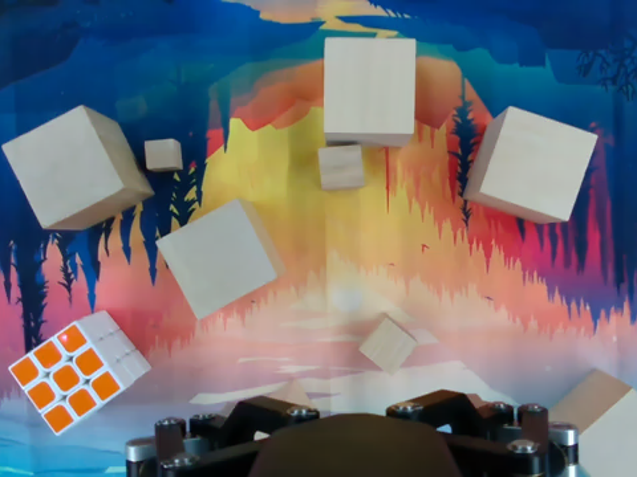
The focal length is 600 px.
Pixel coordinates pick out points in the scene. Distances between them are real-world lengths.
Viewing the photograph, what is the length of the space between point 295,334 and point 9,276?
214 millimetres

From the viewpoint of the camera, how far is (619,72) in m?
0.434

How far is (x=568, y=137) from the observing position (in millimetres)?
381

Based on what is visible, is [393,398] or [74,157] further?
[393,398]

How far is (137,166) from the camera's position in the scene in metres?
0.446

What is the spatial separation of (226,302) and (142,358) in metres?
0.102

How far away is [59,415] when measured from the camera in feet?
1.323

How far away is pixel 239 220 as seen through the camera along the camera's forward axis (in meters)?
0.389

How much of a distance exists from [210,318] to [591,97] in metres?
0.327

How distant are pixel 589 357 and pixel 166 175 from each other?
13.50 inches

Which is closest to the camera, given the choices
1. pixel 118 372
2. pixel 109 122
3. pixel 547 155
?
pixel 547 155

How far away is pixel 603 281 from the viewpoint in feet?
1.430

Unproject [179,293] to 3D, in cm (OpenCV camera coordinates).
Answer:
(-10.3, 4.1, 45.3)

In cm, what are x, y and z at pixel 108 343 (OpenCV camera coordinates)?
(-14.2, 7.2, 41.8)

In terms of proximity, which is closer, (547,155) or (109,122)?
(547,155)

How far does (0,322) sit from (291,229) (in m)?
0.225

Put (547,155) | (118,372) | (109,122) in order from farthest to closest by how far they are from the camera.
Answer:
1. (109,122)
2. (118,372)
3. (547,155)

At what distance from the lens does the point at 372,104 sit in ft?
1.267

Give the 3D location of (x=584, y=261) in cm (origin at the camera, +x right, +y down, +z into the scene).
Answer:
(19.8, 1.7, 43.7)

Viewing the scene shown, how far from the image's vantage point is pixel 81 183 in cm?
39.5

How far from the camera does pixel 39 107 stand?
0.456 meters

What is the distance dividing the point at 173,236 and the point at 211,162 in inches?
3.22

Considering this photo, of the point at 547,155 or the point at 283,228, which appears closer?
the point at 547,155
